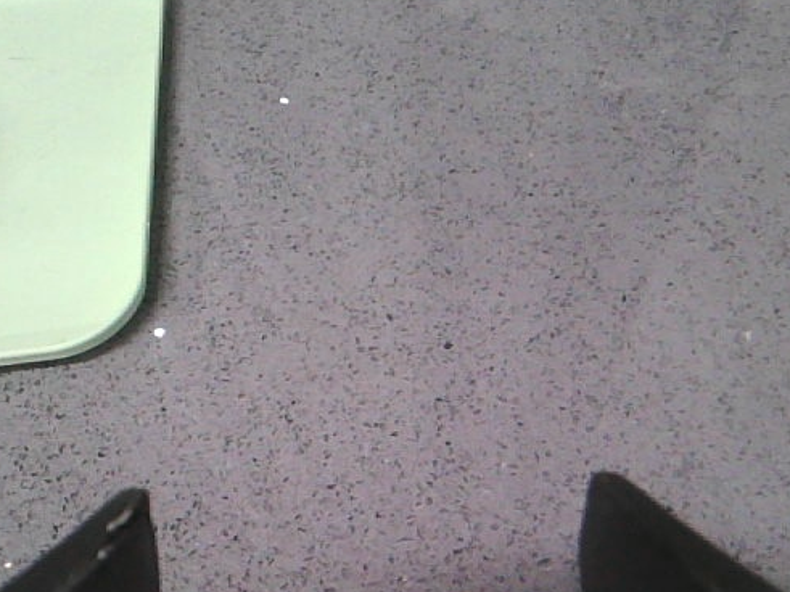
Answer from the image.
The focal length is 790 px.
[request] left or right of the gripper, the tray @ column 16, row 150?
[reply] left
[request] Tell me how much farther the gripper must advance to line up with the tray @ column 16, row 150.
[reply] approximately 296 mm
